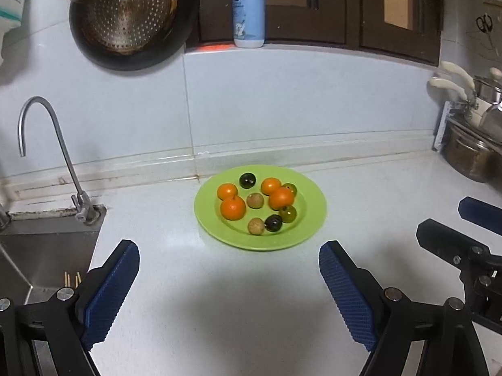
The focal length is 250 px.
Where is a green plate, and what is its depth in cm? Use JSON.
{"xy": [307, 225], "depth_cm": 35.6}
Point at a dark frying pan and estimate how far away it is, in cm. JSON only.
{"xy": [135, 14], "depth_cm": 30.2}
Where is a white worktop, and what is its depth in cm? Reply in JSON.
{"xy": [232, 326], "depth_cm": 24.4}
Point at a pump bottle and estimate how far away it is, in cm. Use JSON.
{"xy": [249, 10], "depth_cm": 36.7}
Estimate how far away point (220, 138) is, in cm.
48.8
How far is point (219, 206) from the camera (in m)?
0.413
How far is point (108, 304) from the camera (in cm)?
7.4
